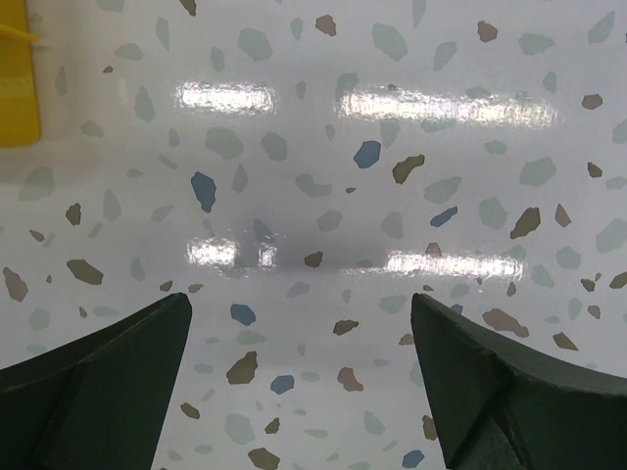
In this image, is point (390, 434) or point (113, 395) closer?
point (113, 395)

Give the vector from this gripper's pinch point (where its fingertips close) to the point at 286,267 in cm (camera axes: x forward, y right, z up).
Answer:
(6.7, -1.1, 0.8)

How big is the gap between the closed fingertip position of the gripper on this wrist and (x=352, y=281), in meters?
0.074

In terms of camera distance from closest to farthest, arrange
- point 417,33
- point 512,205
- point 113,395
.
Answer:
point 113,395
point 417,33
point 512,205

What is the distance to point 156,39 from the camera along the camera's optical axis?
18.7 centimetres

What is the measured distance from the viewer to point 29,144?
0.641 feet

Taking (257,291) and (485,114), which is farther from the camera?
(257,291)

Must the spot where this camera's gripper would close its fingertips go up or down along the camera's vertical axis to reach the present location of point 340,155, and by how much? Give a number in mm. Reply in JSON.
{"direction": "up", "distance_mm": 68}

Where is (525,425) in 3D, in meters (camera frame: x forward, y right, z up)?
(0.069, 0.038, -0.034)

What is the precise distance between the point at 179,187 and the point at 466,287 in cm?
16.9

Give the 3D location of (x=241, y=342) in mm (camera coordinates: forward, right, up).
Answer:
(226, -47, -62)

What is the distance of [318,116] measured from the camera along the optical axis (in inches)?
7.70

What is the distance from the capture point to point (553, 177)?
203mm

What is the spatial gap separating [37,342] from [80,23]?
181 mm

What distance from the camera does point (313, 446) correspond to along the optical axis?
244 millimetres

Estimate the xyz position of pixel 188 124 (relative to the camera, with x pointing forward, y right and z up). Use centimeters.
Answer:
(19.7, -6.8, 5.9)

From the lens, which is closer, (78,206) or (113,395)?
(113,395)

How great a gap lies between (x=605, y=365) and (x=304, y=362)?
0.602ft

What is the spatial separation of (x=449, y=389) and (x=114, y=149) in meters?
0.194

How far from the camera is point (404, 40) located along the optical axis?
0.187 m

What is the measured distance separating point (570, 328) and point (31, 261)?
315 mm

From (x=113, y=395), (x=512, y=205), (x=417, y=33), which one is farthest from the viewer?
(x=512, y=205)

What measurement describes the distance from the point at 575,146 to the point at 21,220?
30.2cm

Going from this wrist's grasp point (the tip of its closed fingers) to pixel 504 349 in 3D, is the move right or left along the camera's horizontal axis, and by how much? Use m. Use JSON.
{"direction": "right", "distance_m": 0.052}

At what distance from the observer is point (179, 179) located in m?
0.203

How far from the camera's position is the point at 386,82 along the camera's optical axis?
0.628 ft

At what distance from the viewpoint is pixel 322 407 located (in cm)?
23.7
